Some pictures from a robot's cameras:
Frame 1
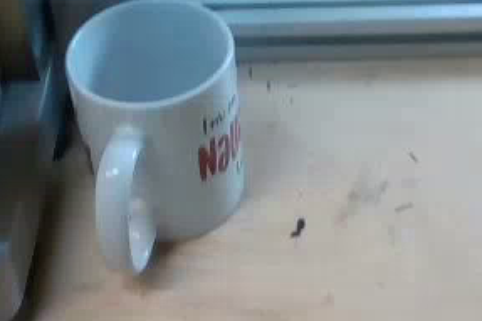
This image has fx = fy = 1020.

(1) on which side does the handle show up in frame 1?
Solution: Left
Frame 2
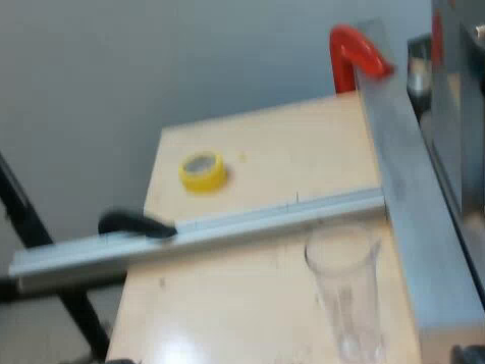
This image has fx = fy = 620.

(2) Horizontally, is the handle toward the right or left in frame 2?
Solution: Right
